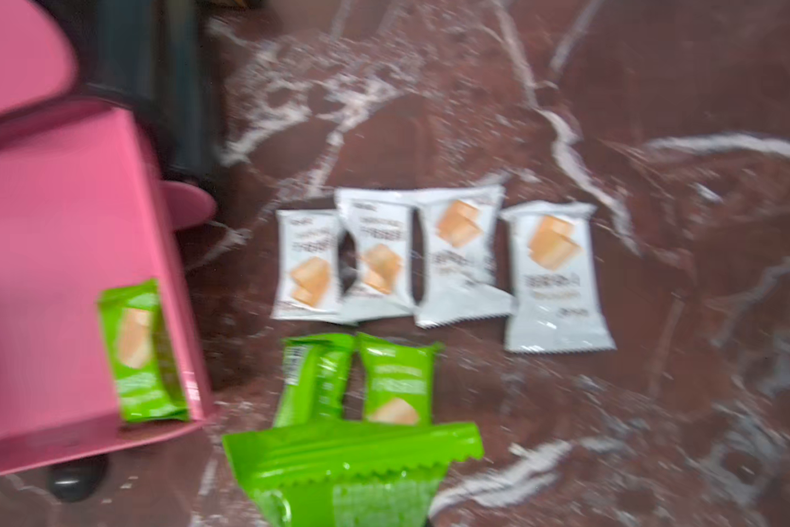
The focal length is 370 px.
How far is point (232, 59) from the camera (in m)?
0.326
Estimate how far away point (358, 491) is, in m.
0.069
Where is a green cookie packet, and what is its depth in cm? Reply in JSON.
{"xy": [128, 307], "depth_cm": 21.0}
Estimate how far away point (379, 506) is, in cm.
7.0
